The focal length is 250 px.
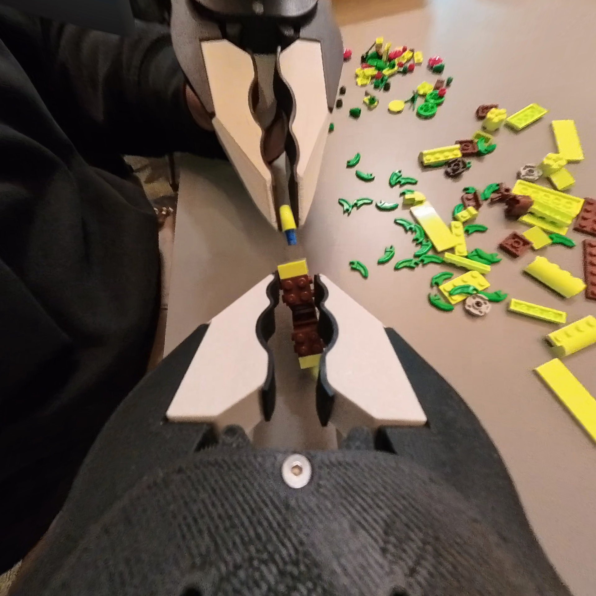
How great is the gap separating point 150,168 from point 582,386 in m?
1.537

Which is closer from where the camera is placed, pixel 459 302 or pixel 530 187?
pixel 459 302

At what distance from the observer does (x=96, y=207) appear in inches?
8.46

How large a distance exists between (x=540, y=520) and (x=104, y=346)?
28.9 cm

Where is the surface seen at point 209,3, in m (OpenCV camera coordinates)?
(-0.045, -0.150, 0.127)

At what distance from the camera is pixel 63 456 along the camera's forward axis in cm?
17.5

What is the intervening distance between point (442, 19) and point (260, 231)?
1.219 feet

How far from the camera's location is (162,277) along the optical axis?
0.756ft

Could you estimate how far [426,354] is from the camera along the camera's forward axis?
0.177m

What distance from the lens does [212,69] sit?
130 millimetres

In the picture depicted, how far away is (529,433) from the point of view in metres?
0.153

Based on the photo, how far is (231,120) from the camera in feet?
0.426

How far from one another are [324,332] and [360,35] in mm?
424

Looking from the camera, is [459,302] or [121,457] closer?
[121,457]

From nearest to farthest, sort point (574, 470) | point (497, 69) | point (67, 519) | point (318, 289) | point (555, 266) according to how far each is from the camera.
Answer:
point (67, 519) → point (318, 289) → point (574, 470) → point (555, 266) → point (497, 69)

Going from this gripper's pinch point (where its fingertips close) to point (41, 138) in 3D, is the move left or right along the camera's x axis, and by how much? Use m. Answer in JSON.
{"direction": "left", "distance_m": 0.202}

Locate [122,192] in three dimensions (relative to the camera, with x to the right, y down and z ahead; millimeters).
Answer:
(-174, -105, 249)

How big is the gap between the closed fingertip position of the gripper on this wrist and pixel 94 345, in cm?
15.1

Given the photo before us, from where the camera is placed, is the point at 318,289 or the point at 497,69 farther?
the point at 497,69

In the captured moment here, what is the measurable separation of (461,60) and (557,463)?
0.393m

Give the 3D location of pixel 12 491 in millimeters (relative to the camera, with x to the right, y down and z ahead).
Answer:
(-185, 125, 162)

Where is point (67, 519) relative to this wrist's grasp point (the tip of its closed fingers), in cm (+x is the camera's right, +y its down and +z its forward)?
(-4.3, 5.6, -10.6)

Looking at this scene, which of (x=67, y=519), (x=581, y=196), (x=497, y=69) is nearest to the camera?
(x=67, y=519)

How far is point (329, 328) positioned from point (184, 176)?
26.4cm

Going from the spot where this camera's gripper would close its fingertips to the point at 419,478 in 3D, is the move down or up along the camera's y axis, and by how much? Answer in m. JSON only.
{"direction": "down", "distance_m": 0.050}

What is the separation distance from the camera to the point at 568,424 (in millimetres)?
152

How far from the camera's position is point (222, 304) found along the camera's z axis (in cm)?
21.2
